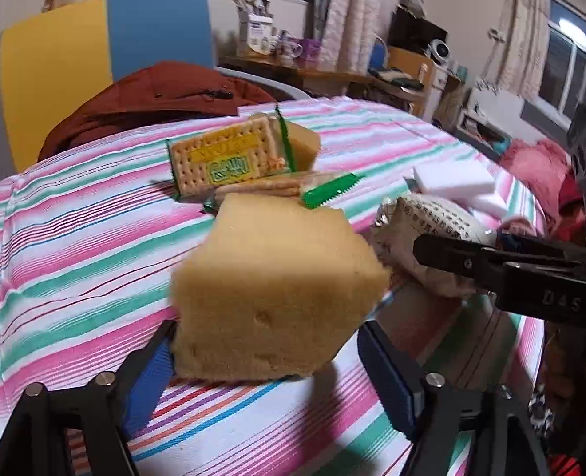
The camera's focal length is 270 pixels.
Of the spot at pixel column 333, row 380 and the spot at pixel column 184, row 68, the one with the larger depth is the spot at pixel column 184, row 68.
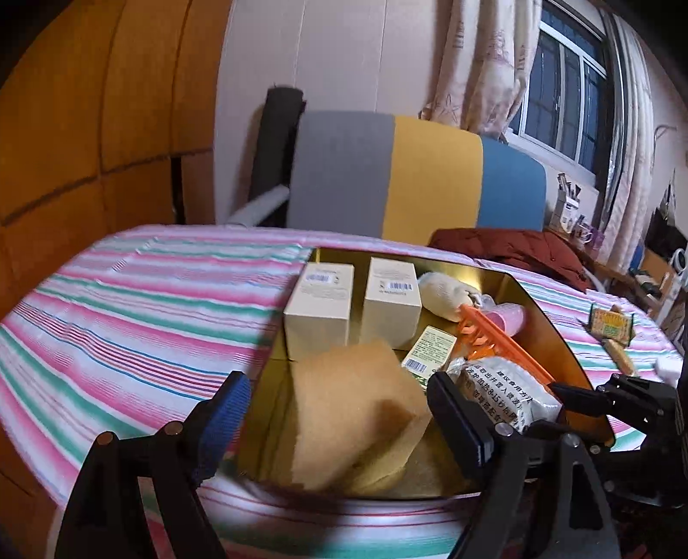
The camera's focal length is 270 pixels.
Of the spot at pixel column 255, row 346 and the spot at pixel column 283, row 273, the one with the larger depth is the spot at pixel column 283, row 273.
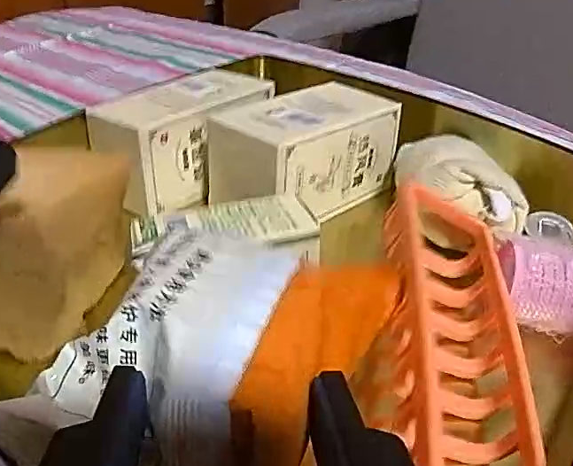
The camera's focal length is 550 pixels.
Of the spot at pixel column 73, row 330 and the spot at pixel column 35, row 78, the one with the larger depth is the spot at pixel column 35, row 78.
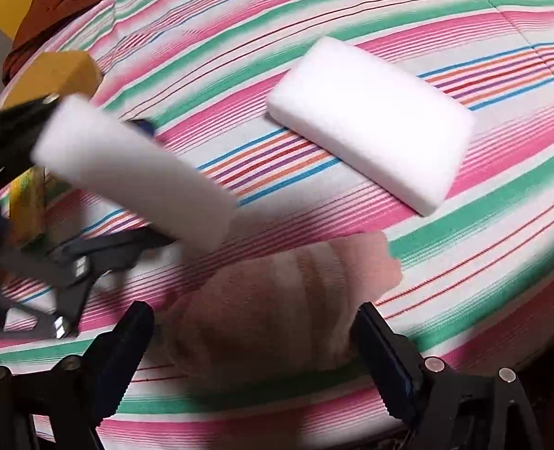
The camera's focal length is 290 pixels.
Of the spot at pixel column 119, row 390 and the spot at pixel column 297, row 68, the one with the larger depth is the spot at pixel column 297, row 68.
